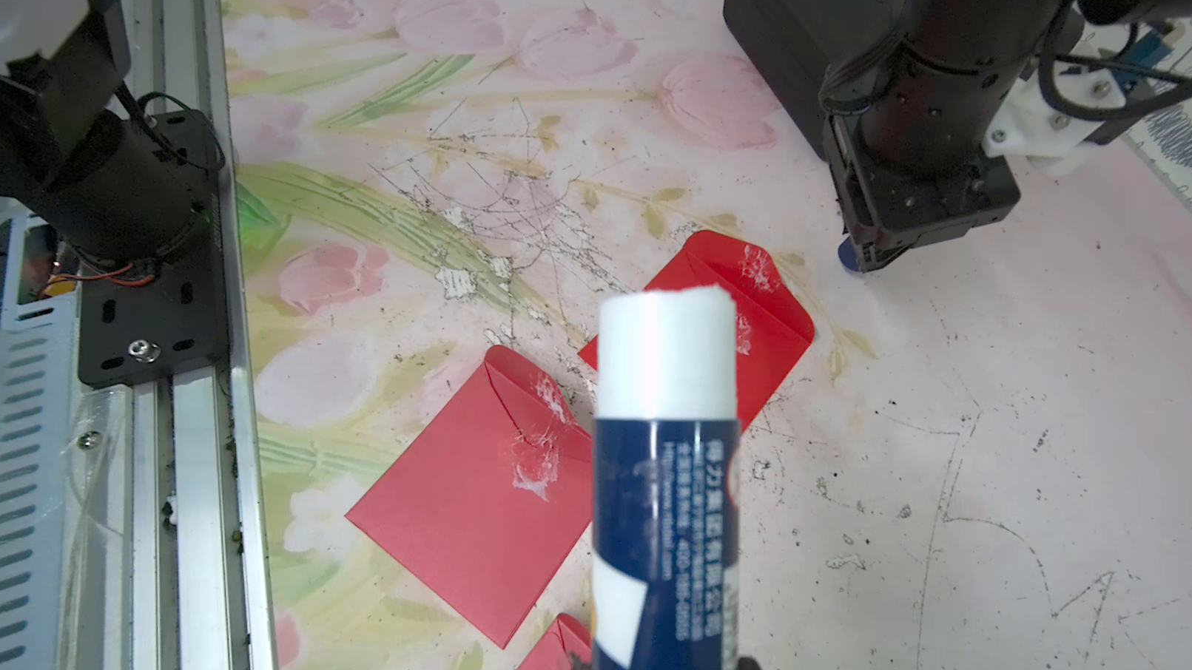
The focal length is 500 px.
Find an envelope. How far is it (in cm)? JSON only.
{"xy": [478, 510], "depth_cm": 27.6}
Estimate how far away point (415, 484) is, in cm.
27.8
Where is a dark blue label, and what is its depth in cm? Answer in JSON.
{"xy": [665, 510], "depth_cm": 7.3}
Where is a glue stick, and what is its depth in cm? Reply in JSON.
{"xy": [665, 418], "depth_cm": 7.2}
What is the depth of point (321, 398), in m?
0.293
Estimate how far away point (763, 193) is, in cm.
38.3
